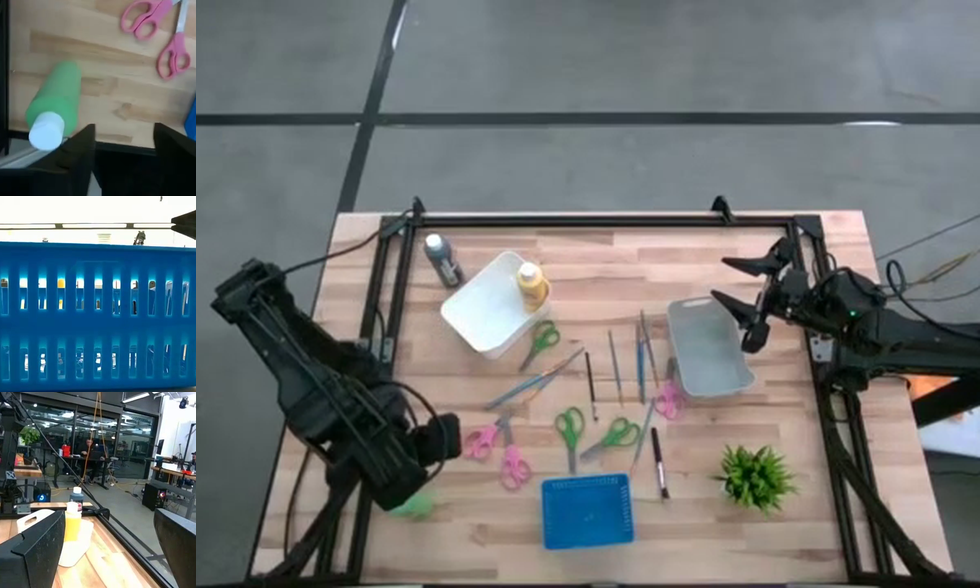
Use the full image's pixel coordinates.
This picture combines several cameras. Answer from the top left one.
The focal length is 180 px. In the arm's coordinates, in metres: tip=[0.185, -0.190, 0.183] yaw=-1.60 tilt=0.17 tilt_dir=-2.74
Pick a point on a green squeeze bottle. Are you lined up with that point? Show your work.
Green squeeze bottle: pixel (54, 103)
Going straight down, the gripper lands at: (106, 51)
Gap right in the picture ≈ -0.058 m
Gap up in the picture ≈ -0.013 m
Picture right, in the arm's axes = (cos(yaw), sin(yaw)) = (cos(-1.60), sin(-1.60)) = (-0.029, -1.000)
Picture up, in the arm's axes = (-sin(yaw), cos(yaw)) = (1.000, -0.029)
Move = gap right × picture right + gap up × picture up = -0.058 × (-0.029, -1.000) + (-0.013) × (1.000, -0.029) = (-0.011, 0.058) m
Goal = tip + move = (0.185, -0.190) + (-0.011, 0.058) = (0.174, -0.132) m
Distance to move = √((-0.011)² + 0.058²) = 0.059 m
Lined up (within 0.02 m)? 0.059 ≥ 0.02, so no
